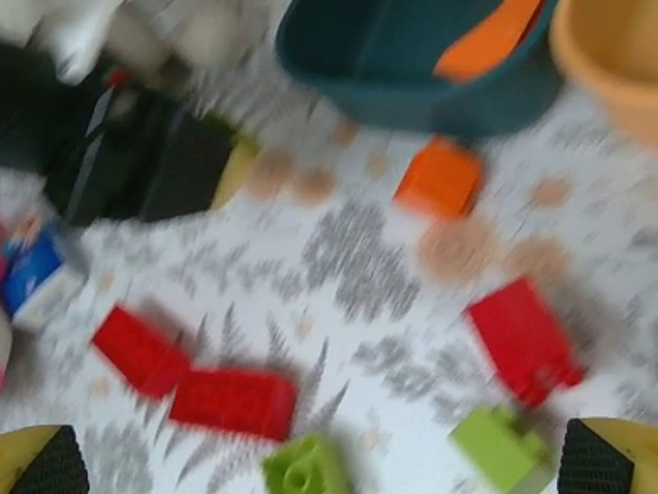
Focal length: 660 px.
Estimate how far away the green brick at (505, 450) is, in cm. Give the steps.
Actual size ≈ 4.0 cm
Opposite edges: (469, 414), (543, 488)
Apparent size = √((543 − 469)² + (488 − 414)²) = 105 px
Distance = focal length × actual size ÷ apparent size = 660 × 4.0 ÷ 105 = 25.1 cm
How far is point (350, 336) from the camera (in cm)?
34.4
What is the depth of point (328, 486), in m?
0.29
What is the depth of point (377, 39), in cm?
44.0
